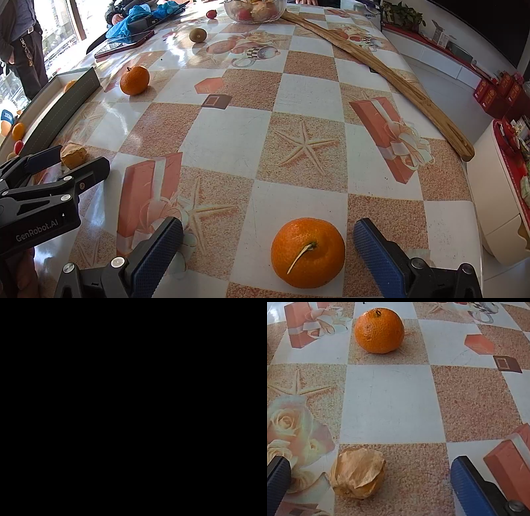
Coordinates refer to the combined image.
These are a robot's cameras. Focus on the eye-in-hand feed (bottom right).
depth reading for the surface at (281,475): 93 mm
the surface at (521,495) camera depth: 116 mm
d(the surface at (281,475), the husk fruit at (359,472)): 38 mm
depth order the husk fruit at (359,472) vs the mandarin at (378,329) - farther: The mandarin
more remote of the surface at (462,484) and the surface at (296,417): The surface at (296,417)
